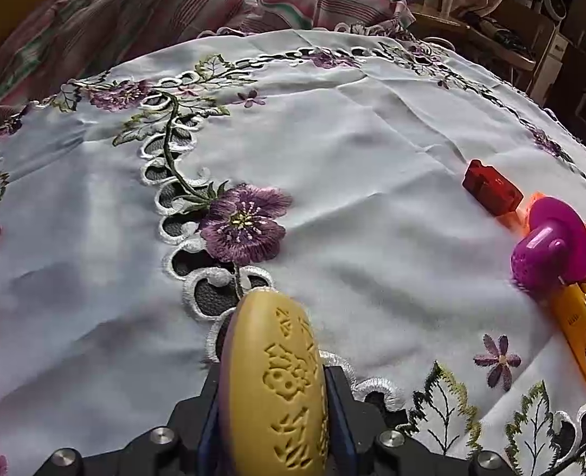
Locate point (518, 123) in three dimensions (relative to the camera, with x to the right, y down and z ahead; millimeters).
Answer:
(292, -161, 344)

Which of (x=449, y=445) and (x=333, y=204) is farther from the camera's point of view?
(x=333, y=204)

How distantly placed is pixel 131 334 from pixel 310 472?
93 mm

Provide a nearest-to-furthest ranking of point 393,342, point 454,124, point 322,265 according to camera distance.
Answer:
1. point 393,342
2. point 322,265
3. point 454,124

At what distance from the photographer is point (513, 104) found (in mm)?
399

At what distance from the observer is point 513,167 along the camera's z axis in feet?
0.857

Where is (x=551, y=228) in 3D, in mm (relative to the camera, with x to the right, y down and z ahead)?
(152, -12, 154)

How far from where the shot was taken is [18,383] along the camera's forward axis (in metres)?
0.098

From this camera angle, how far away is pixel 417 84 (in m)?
0.349

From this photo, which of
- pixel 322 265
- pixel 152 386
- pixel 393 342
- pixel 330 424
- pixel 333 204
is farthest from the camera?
pixel 333 204

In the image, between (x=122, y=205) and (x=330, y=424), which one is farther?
(x=122, y=205)

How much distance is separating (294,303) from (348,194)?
0.337 feet

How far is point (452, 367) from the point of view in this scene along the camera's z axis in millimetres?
128

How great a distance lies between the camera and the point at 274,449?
73 millimetres

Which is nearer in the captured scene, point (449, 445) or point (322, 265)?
point (449, 445)

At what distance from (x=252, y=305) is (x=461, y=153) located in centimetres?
23.8

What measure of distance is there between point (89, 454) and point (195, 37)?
0.484 meters

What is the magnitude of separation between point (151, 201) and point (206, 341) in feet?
0.307

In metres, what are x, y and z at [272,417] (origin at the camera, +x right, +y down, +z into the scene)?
(-0.005, 0.047, 0.079)

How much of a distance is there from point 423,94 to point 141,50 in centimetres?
38.8

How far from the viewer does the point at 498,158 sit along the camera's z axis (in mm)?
267

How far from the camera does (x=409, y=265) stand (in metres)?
0.166

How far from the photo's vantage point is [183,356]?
0.122 m
